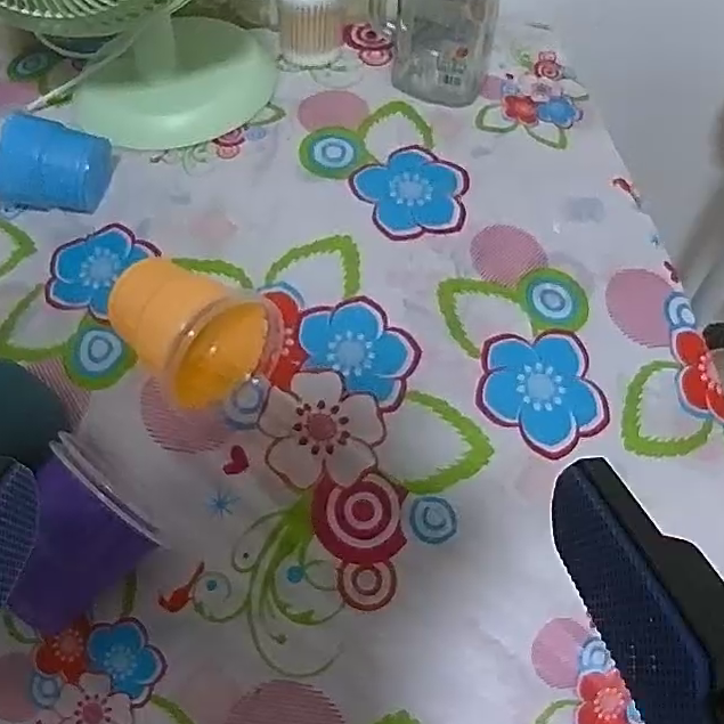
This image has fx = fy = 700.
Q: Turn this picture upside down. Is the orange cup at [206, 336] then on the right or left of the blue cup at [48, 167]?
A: left
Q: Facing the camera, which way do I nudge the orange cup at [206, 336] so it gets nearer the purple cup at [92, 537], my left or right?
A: right
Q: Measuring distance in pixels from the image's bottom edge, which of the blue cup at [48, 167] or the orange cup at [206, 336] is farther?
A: the blue cup
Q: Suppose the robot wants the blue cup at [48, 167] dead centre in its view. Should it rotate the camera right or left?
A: left
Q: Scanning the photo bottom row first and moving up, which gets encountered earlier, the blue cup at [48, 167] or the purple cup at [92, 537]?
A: the purple cup
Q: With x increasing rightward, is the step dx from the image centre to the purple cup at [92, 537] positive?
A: no
